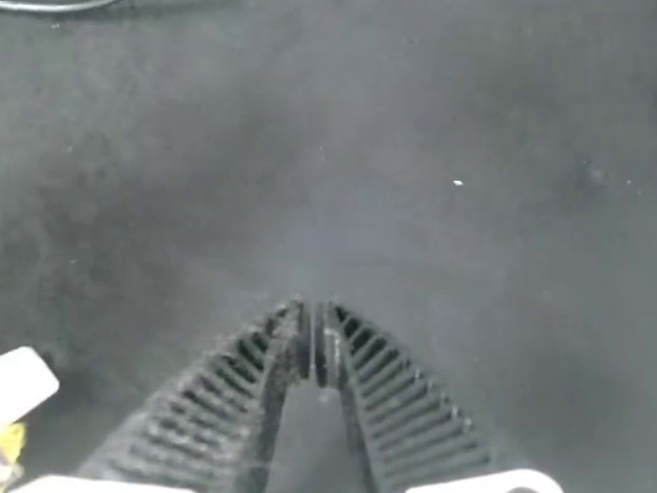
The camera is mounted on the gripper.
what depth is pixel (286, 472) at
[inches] About 8.6 in
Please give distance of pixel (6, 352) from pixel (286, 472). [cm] About 11.4 cm
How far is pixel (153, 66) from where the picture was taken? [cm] About 20.2 cm
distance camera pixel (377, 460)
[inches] About 3.4 in
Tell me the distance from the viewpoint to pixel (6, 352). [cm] About 21.4 cm
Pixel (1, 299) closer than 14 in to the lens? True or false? True
